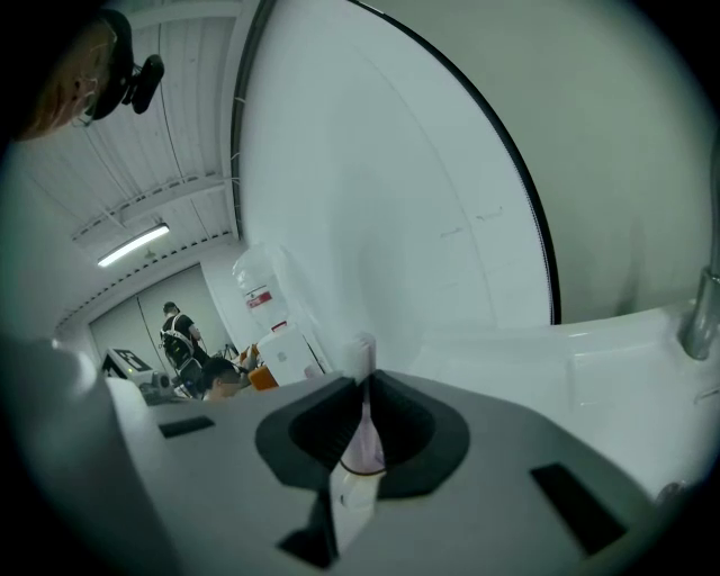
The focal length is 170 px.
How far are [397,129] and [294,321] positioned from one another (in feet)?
3.842

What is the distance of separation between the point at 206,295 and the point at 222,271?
658 mm

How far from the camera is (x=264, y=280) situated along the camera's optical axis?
1.021m

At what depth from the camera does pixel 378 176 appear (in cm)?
33.3

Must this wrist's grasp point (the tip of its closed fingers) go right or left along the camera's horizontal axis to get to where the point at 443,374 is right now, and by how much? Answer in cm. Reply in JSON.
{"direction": "right", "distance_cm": 16.2}

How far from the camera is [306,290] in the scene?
99.3cm

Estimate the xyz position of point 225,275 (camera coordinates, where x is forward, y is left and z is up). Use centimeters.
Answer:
(294.3, 276.9, 17.6)

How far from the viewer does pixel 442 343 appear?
1.091 ft

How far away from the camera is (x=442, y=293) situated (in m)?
0.324

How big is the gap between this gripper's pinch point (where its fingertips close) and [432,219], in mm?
281

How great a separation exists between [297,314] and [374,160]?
1131mm

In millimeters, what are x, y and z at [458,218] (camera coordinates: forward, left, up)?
(249, -161, 107)

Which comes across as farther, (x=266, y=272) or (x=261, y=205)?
(x=261, y=205)

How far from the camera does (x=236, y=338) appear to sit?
2.898 metres

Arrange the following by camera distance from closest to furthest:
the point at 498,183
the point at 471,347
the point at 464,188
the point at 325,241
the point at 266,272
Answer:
the point at 498,183
the point at 464,188
the point at 471,347
the point at 325,241
the point at 266,272

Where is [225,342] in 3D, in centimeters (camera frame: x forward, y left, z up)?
(296.1, 288.7, -125.8)

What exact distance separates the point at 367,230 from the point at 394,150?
196mm

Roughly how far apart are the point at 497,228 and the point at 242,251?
404.4 centimetres

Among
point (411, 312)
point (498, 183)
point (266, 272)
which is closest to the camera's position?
point (498, 183)

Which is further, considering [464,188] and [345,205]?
[345,205]

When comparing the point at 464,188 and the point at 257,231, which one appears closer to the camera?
the point at 464,188

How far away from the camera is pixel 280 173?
71.4 cm

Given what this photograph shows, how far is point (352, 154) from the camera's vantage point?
0.358m

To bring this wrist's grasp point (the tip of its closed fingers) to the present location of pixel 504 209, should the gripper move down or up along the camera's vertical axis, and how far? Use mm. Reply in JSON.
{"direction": "up", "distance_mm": 159}

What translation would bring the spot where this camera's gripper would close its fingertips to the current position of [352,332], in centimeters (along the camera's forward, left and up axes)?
(60.8, 2.9, -15.7)

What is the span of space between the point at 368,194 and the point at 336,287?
1.273ft

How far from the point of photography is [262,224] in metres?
1.351
